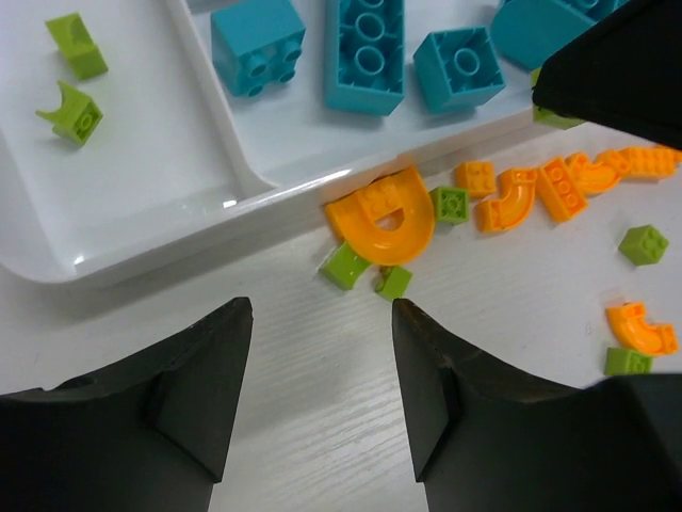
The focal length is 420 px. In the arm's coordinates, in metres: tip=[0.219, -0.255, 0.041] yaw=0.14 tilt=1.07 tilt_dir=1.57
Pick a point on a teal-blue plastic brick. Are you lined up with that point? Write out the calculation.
Teal-blue plastic brick: at (257, 34)
Where the gripper would land if lowered vertically: (309, 311)
Offset right in the picture ≈ -0.027 m
Offset up in the picture ≈ 0.102 m
Picture right, in the arm's axes = (cos(yaw), sin(yaw)) = (cos(0.14), sin(0.14)) = (0.990, 0.140)
Picture up, in the arm's axes = (-sin(yaw), cos(yaw)) = (-0.140, 0.990)
Move = offset right · picture right + offset up · picture up = -0.027 · (0.990, 0.140) + 0.102 · (-0.140, 0.990) = (-0.041, 0.097) m
Target = tip + move = (0.219, -0.255) + (-0.041, 0.097) = (0.178, -0.158) m
Length of the move = √((-0.041)² + 0.097²) = 0.105 m
Lined up (within 0.02 m)? 0.105 ≥ 0.02, so no
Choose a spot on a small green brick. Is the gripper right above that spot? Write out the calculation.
Small green brick: at (643, 245)
Where the gripper would land if lowered vertically: (309, 311)
Offset right in the picture ≈ 0.183 m
Offset up in the picture ≈ 0.035 m
Picture right, in the arm's axes = (cos(yaw), sin(yaw)) = (cos(0.14), sin(0.14)) = (0.990, 0.140)
Picture up, in the arm's axes = (-sin(yaw), cos(yaw)) = (-0.140, 0.990)
Move = offset right · picture right + offset up · picture up = 0.183 · (0.990, 0.140) + 0.035 · (-0.140, 0.990) = (0.176, 0.060) m
Target = tip + move = (0.219, -0.255) + (0.176, 0.060) = (0.395, -0.195) m
Length of the move = √(0.176² + 0.060²) = 0.186 m
Lined up (within 0.02 m)? 0.186 ≥ 0.02, so no
